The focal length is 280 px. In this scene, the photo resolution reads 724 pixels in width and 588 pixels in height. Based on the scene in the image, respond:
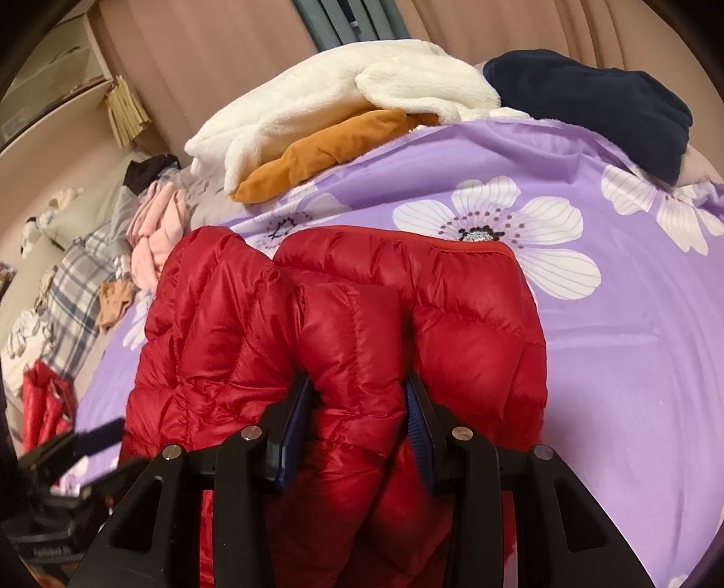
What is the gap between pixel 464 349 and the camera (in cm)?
10.9

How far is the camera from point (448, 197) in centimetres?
31.9

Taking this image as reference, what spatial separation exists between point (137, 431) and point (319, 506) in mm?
128

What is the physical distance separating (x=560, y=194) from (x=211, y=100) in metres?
1.470

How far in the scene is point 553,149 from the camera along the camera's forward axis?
9.36 inches

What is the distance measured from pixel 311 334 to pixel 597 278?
231 millimetres

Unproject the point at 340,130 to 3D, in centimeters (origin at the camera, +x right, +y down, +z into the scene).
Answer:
(-2.9, -25.0, 32.9)

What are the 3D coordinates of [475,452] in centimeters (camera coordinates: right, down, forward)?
(3.3, 4.1, 6.8)

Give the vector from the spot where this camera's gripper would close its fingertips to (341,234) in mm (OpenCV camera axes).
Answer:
(-12, -77, 17)

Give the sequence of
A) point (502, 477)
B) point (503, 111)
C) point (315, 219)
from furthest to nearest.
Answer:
point (315, 219)
point (503, 111)
point (502, 477)

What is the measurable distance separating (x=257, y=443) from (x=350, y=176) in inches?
13.91

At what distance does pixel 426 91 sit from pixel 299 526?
1.509 feet

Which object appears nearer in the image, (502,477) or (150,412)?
(502,477)

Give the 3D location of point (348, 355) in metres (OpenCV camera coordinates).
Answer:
(-0.005, 0.017, 0.104)

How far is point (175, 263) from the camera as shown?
141mm

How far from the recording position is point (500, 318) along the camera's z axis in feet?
0.364

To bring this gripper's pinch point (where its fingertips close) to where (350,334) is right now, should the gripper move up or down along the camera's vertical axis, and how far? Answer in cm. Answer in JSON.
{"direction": "up", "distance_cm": 2.7}

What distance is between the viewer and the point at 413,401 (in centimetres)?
9.7

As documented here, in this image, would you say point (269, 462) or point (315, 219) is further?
point (315, 219)

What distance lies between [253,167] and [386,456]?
44.6 centimetres

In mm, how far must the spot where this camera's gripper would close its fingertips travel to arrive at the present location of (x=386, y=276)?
54

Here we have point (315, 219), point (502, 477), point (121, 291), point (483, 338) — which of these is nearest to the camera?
point (502, 477)

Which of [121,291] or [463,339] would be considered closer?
[463,339]

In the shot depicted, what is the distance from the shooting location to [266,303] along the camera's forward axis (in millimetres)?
111

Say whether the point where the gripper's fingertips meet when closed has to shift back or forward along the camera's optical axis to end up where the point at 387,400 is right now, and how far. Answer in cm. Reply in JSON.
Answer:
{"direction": "back", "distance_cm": 3.0}

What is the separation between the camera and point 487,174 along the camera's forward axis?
0.295 meters

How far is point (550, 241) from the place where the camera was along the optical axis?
0.217 m
